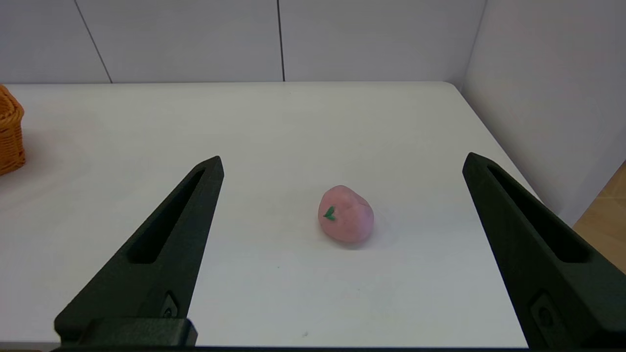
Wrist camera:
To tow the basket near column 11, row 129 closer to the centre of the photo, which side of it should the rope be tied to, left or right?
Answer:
Right.
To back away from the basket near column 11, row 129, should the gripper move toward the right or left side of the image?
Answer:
Right.
